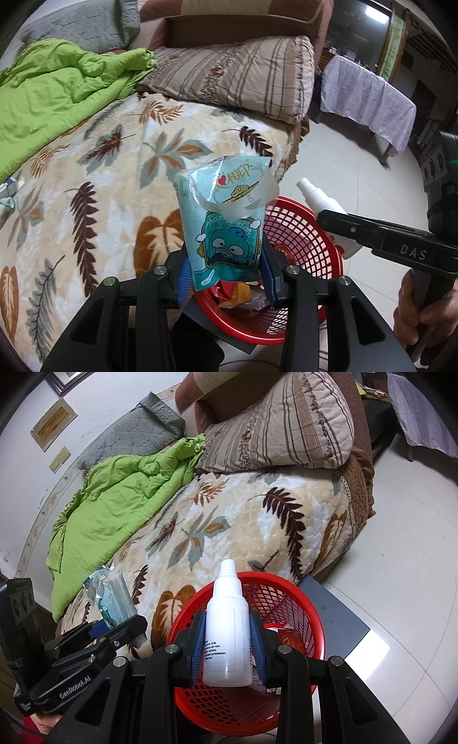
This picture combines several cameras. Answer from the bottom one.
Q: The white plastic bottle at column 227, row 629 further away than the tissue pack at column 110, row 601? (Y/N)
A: N
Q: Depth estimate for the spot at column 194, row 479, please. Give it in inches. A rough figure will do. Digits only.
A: 26
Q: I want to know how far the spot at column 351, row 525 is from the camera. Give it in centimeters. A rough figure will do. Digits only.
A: 34
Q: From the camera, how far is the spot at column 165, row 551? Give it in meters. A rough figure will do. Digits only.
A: 0.40
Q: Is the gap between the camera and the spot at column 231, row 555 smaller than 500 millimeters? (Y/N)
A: Y
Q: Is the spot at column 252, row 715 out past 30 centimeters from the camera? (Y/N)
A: N
